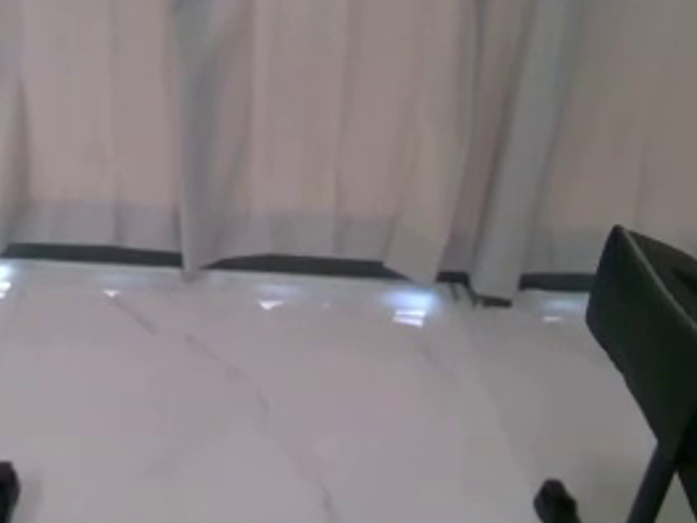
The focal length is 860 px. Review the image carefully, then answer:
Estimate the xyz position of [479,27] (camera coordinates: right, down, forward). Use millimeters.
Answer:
(206, -381, 1454)

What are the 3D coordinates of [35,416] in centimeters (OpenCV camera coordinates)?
(-45.5, 22.6, 118.1)

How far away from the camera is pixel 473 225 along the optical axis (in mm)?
1602

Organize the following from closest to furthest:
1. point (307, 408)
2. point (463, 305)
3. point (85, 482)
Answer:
point (85, 482) < point (307, 408) < point (463, 305)

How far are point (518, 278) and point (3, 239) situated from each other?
3.119 feet

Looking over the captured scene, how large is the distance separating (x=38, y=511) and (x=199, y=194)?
0.672m

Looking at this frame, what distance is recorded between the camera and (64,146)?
150.3cm

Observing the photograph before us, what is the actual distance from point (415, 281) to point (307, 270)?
0.201 metres

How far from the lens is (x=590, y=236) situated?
1.670 metres

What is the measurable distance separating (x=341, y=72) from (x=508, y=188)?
349 mm

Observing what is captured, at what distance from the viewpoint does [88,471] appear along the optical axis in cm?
110.0

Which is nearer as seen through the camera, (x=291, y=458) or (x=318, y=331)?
(x=291, y=458)

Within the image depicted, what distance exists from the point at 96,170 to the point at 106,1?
309mm

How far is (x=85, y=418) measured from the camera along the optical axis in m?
1.192

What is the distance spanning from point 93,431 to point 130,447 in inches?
2.49

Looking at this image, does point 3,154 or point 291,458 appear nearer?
point 291,458

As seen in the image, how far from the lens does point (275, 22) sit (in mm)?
1451

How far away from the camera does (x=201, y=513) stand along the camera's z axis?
1.065 metres

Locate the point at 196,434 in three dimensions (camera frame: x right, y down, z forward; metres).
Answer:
(-0.219, 0.249, 1.199)

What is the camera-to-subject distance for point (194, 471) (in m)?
1.132

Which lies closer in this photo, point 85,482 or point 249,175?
point 85,482

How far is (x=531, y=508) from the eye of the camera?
116.5 centimetres

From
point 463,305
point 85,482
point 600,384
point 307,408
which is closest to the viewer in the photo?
point 85,482
